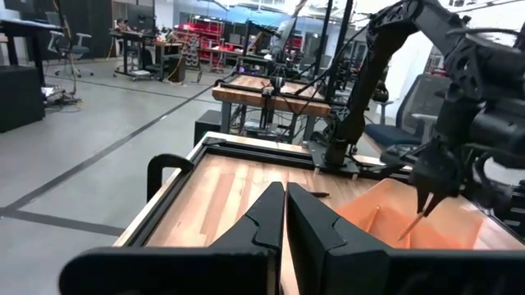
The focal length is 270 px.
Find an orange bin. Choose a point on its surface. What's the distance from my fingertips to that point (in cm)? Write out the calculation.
Where the fingertips would meet: pixel (288, 196), depth ≈ 11.0 cm
Orange bin: pixel (381, 210), depth ≈ 60.0 cm
Forward = object depth - fingertip depth = 60.0 - 11.0 = 49.0 cm
Right of the fingertips ≈ 25.7 cm
Down from the fingertips ≈ 11.8 cm
Total distance = √(forward² + right² + down²) = √(49.0² + 25.7² + 11.8²) = 56.6 cm
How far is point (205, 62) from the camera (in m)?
6.255
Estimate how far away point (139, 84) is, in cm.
549.3
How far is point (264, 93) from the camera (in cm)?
174.9
